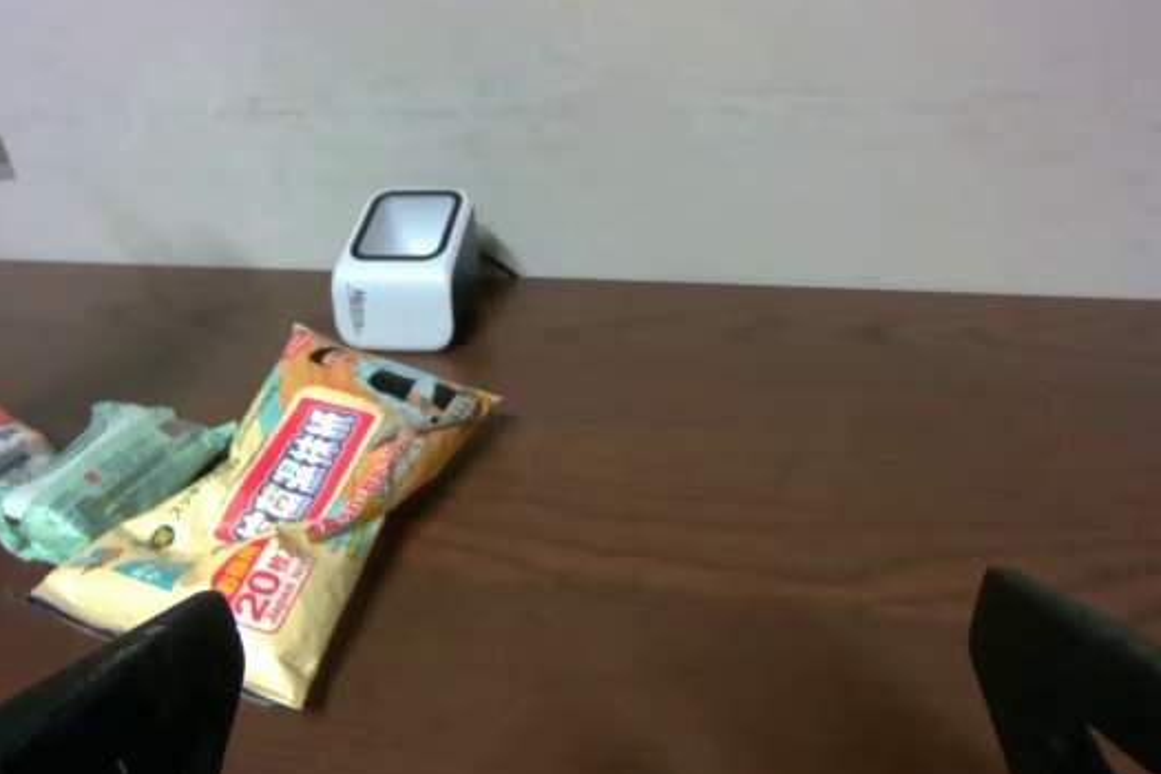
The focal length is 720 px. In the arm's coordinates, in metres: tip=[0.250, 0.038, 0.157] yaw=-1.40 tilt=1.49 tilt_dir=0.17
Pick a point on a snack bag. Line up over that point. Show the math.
Snack bag: pixel (354, 430)
Going straight down, the gripper lands: below the image
Error right in the image ~ -0.118 m
Error up in the image ~ 0.222 m
Image right, in the arm's axes = (cos(yaw), sin(yaw)) = (cos(-1.40), sin(-1.40)) = (0.170, -0.985)
Image up, in the arm's axes = (-sin(yaw), cos(yaw)) = (0.985, 0.170)
Move = error right * image right + error up * image up = -0.118 * (0.170, -0.985) + 0.222 * (0.985, 0.170) = (0.199, 0.154) m
New position = tip + move = (0.250, 0.038) + (0.199, 0.154) = (0.449, 0.192) m
Length of the move = sqrt(0.199**2 + 0.154**2) = 0.252 m
Lined up before the move (within 0.02 m)? 0.252 >= 0.02, so no
